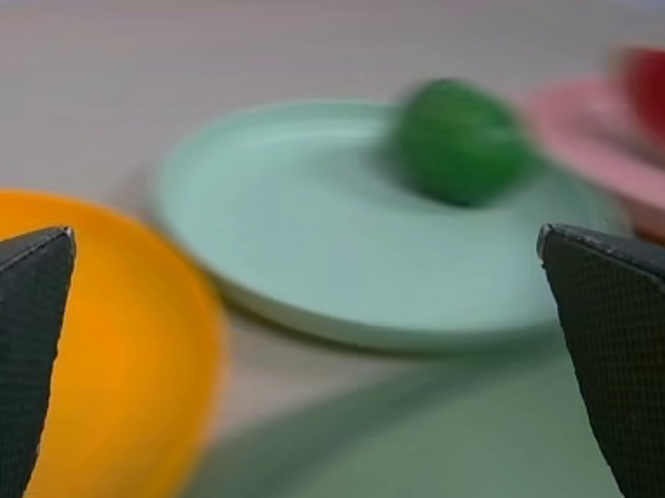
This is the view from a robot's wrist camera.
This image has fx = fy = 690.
### Right or left: which direction should I push the small green fruit at (464,151) to close its gap with the photo's centre line?
left

### If the camera rolled a half turn around its lens axis, which side of the image would the small green fruit at (464,151) be on, right or left?
left

